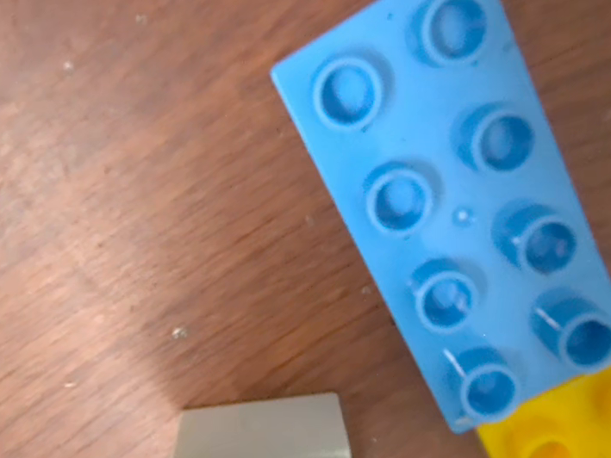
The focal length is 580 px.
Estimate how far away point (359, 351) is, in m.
0.111
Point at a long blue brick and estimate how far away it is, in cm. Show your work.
Pixel: (411, 100)
Edge pixels: (371, 5), (560, 384)
Size in pixels = √((560 - 371)² + (384 - 5)²) = 424 px
Real size ≈ 6.0 cm
Distance = focal length × real size / size in pixels = 580 × 6.0 / 424 = 8.2 cm
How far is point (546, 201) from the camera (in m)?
0.084
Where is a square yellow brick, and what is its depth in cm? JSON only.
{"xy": [595, 455], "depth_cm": 9.5}
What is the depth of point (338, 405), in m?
0.109
